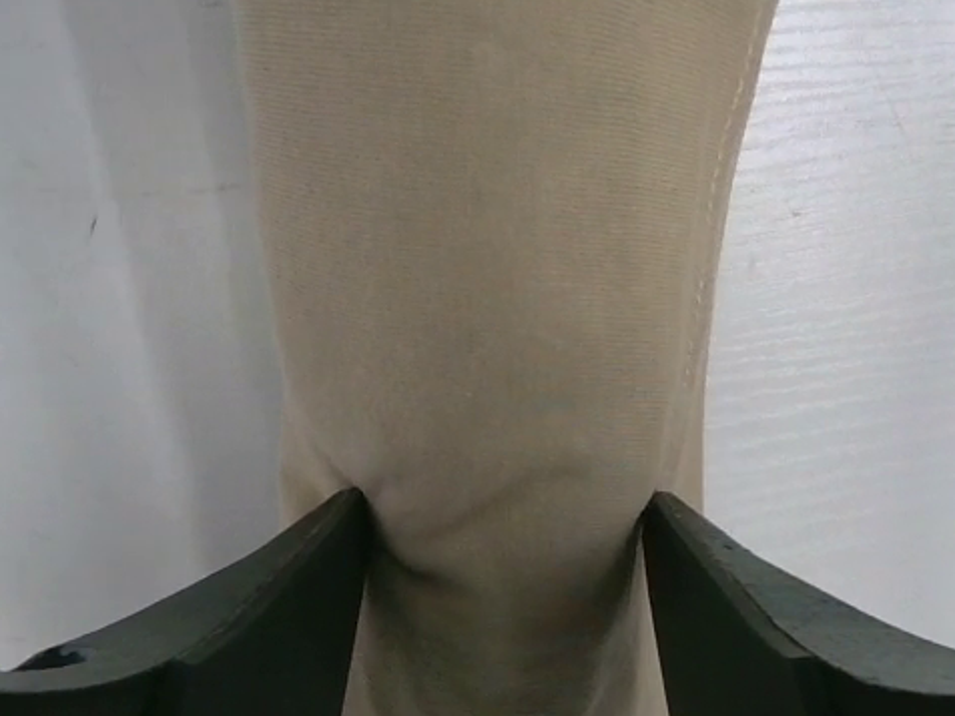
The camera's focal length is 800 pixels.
### you're the gripper. is the tan cloth at (x=500, y=115) less than 40 mm from your fingertips? Write 1 for yes and 0 for no.
0

